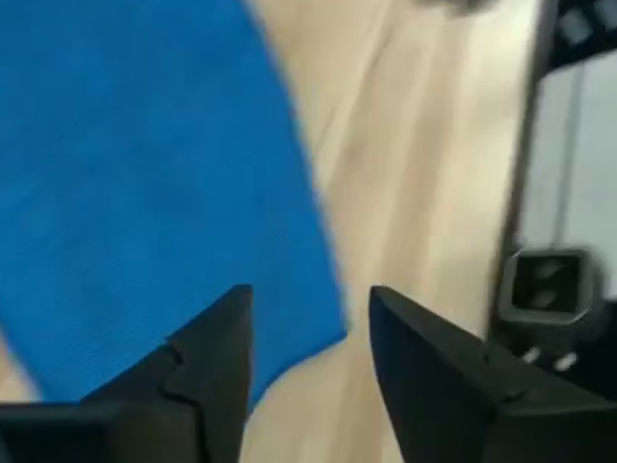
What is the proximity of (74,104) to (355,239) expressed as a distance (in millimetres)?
139

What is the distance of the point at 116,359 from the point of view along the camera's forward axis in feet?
0.512

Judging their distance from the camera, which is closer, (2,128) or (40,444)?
(40,444)

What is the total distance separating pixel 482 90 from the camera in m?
0.325

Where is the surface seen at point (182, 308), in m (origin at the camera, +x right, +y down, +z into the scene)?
(-0.047, 0.028, 0.173)

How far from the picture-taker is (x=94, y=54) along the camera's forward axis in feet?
0.519

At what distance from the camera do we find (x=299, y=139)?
217 millimetres

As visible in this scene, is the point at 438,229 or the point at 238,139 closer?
the point at 238,139

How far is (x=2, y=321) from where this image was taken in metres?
0.136

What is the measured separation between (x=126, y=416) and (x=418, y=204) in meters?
0.248

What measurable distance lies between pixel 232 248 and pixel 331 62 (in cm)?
11.2

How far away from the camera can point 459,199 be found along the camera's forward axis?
295mm

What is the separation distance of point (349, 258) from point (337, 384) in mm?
58

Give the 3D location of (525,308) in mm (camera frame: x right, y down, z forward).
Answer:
(122, 44, 280)

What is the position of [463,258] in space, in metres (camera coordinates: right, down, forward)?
(0.092, 0.016, 0.291)

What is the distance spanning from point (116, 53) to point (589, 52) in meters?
0.595

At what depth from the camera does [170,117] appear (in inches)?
6.93

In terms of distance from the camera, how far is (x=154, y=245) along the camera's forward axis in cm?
16.8

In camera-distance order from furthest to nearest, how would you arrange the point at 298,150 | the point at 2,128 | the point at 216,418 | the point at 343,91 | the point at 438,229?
the point at 438,229 → the point at 343,91 → the point at 298,150 → the point at 2,128 → the point at 216,418

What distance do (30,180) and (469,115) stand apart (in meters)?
0.262

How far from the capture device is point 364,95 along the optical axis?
0.822 ft

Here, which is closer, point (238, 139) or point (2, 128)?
point (2, 128)

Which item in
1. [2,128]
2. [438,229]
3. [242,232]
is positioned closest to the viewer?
[2,128]
